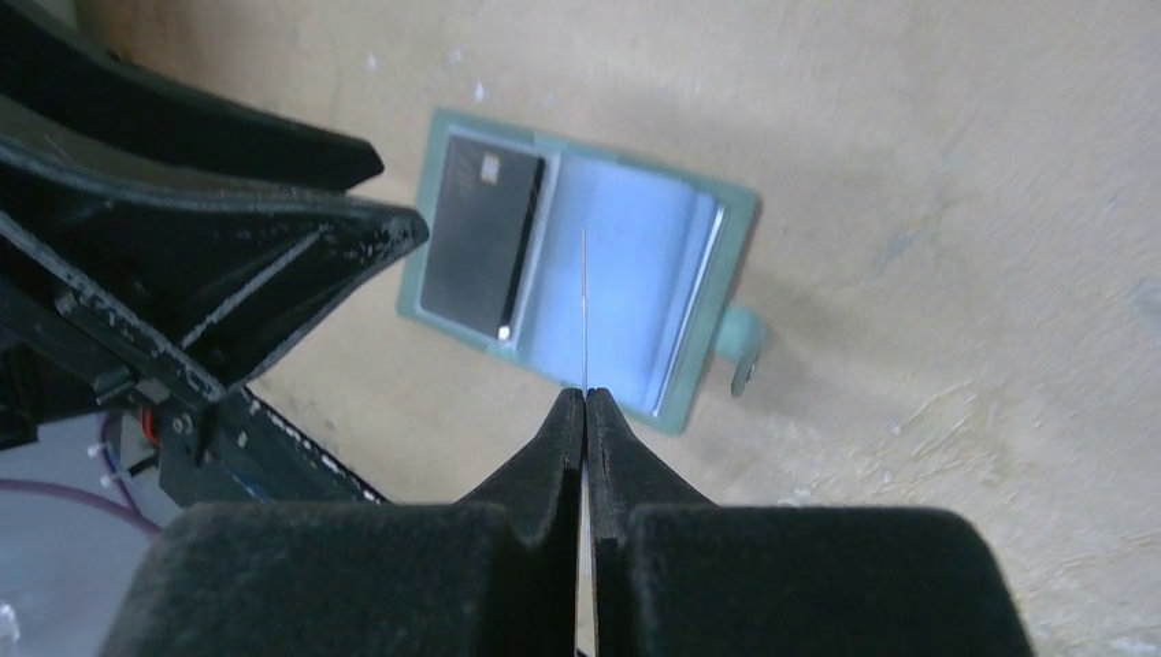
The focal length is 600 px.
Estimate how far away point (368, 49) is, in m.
0.298
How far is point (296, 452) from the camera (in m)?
0.376
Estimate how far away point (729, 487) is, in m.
0.244
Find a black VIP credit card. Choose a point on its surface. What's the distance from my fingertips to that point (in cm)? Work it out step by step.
Where the fingertips would meet: pixel (585, 399), depth ≈ 15.0 cm
Black VIP credit card: pixel (489, 184), depth ≈ 26.7 cm
Ahead = object depth − fingertip depth = 26.7 − 15.0 = 11.7 cm
Right of the fingertips ≈ -4.4 cm
Down from the fingertips ≈ -8.5 cm
Straight-line distance = √(ahead² + right² + down²) = √(11.7² + (-4.4)² + (-8.5)²) = 15.1 cm
